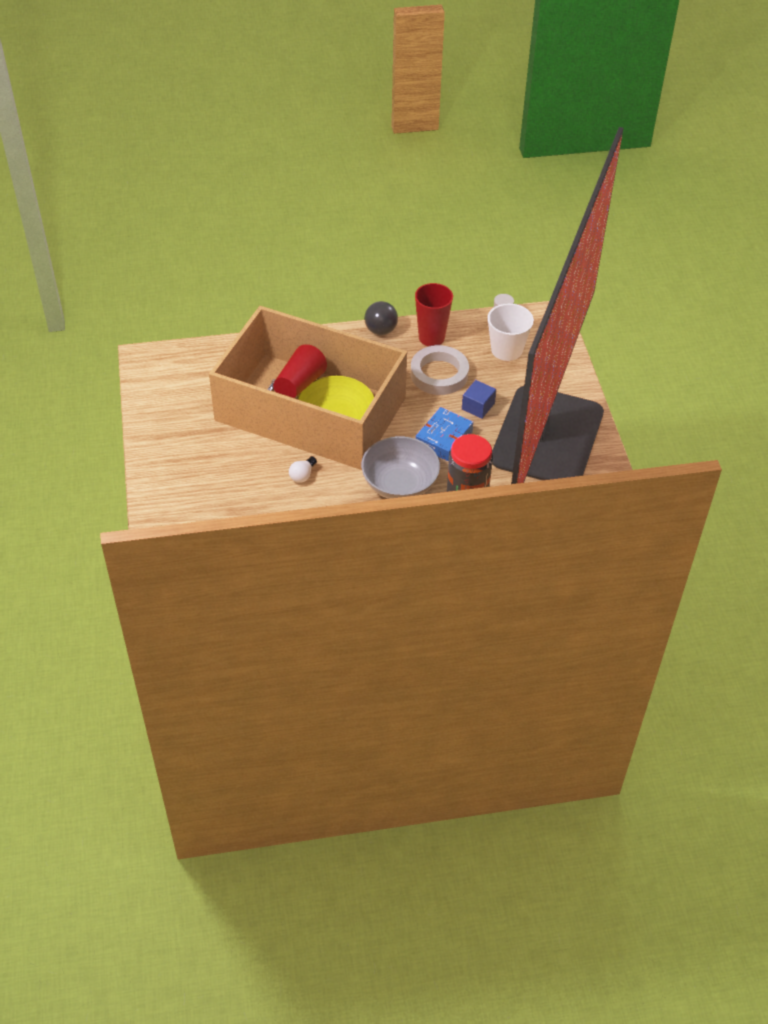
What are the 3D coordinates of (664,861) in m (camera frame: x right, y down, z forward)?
(0.568, 0.708, 2.686)

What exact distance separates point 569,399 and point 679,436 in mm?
1041

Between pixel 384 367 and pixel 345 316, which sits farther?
pixel 345 316

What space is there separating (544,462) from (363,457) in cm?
32.9

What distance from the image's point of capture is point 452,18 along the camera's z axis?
15.545 feet

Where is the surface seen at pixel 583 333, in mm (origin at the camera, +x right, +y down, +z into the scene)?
(555, -497, 3689)

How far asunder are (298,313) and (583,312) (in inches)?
56.79

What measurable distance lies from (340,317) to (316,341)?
1260mm

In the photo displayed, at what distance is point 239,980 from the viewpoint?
252.0 cm

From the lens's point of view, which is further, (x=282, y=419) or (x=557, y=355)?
(x=282, y=419)

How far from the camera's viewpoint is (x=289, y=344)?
251.6 centimetres

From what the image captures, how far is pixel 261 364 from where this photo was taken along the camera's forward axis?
2.549 m

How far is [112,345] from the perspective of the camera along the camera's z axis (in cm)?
363.2

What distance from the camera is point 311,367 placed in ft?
7.962

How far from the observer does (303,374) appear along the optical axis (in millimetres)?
2409

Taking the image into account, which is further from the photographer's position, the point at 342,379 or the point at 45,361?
the point at 45,361

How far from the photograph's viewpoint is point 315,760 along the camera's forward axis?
2460 millimetres

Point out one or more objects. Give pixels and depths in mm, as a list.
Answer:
- cup (300, 371): 2407 mm
- block (478, 399): 2443 mm
